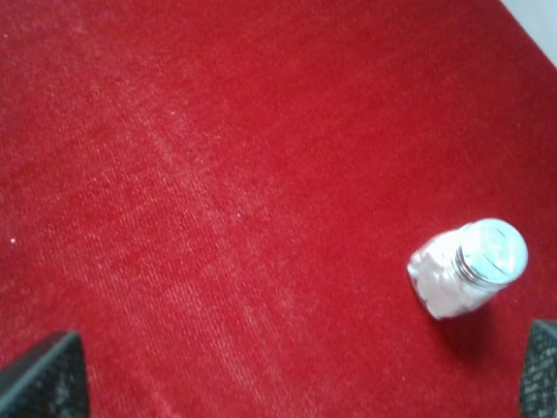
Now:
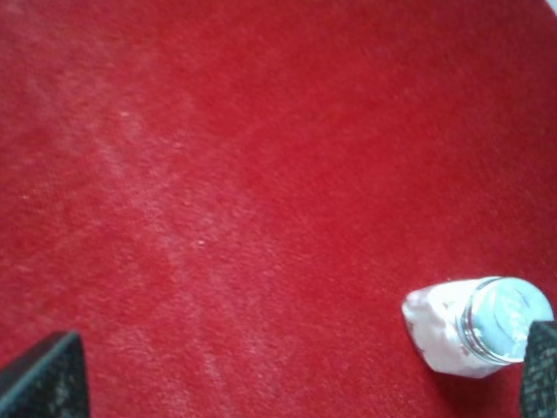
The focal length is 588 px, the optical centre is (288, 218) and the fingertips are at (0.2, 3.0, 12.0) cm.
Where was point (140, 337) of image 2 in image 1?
[191, 292]
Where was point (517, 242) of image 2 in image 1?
[502, 215]
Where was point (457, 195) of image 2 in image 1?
[450, 177]
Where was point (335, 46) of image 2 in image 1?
[344, 58]
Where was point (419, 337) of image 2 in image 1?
[422, 289]
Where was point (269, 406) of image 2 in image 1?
[299, 349]
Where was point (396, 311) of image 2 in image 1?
[402, 271]
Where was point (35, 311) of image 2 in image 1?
[104, 271]
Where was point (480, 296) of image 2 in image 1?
[469, 235]
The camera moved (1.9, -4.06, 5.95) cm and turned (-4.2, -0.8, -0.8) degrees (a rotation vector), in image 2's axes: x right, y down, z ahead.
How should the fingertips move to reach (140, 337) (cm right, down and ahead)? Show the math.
In image 1: (191, 292)
Lens distortion: small
Without the rotation = (191, 292) rotated by (4.2, 0.8, 0.8) degrees = (199, 247)
Shift in y = 247 - 337 = -90 px
Pixels from centre = 247 - 218 = 29 px
Depth = (focal length · move down - pixels from centre · move ahead) / shift = (588 · (-4.06) - 29 · 5.95) / (-90) = (-2387.28 - 172.55) / (-90) = -2559.83 / (-90) = 28.4 cm
Right of the camera ≈ -7.0 cm
Down from the camera ≈ 5.7 cm
From the fingertips = (right, down, depth) - fingertips = (-7.0, 5.7, 28.4) - (0.2, 3.0, 12.0) = (-7.2, 2.7, 16.4) cm
Would closing now pinch that exact spot? no
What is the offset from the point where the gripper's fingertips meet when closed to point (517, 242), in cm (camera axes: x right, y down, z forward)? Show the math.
In image 1: (502, 215)
Lens distortion: small
Without the rotation = (502, 215) rotated by (4.2, 0.8, 0.8) degrees = (512, 175)
Shift in y = 175 - 242 = -67 px
Pixels from centre = 175 - 218 = -43 px
Depth = (focal length · move down - pixels from centre · move ahead) / shift = (588 · (-4.06) - (-43) · 5.95) / (-67) = (-2387.28 - (-255.85)) / (-67) = -2131.43 / (-67) = 31.8 cm
Right of the camera = (x - centre x) · depth / focal length = (517 - 288) · 31.8 / 588 = 12.4 cm
Down from the camera = (y - centre y) · depth / focal length = (242 - 218) · 31.8 / 588 = 1.3 cm
From the fingertips = (right, down, depth) - fingertips = (12.4, 1.3, 31.8) - (0.2, 3.0, 12.0) = (12.2, -1.7, 19.8) cm
Would closing now pinch that exact spot? no
